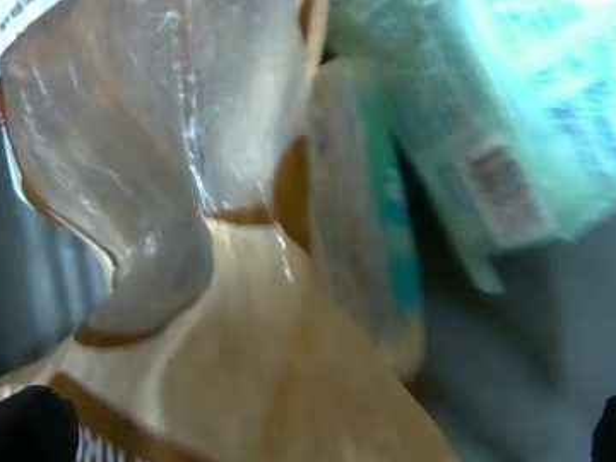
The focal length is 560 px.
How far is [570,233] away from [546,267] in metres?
0.01

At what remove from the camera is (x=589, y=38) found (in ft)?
0.44

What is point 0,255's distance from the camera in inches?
7.61

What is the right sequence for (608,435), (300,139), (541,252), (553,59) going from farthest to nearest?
(541,252) → (553,59) → (300,139) → (608,435)

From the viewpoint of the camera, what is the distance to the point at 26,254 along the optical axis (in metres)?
0.19

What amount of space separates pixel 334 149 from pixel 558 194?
63 mm

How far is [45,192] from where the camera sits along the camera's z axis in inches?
6.18

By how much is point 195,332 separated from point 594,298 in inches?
4.66

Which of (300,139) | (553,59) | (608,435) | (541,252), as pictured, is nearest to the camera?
(608,435)

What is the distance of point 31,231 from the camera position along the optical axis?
0.19 m

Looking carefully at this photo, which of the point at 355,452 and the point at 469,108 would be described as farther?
the point at 469,108

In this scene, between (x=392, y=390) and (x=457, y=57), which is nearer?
(x=392, y=390)

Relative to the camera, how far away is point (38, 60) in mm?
137

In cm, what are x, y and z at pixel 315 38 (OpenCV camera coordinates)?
(0.2, -3.9, 11.2)

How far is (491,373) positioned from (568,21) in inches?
4.08

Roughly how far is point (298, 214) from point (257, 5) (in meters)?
0.04

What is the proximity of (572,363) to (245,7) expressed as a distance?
0.452ft

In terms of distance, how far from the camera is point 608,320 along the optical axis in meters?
0.16

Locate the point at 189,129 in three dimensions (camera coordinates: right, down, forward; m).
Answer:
(-0.024, -0.021, 0.115)

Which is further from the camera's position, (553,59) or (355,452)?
(553,59)

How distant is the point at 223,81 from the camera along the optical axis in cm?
11.1

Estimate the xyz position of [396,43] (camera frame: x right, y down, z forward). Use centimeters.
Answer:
(2.3, -4.8, 14.2)

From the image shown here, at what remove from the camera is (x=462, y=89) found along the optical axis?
0.14m
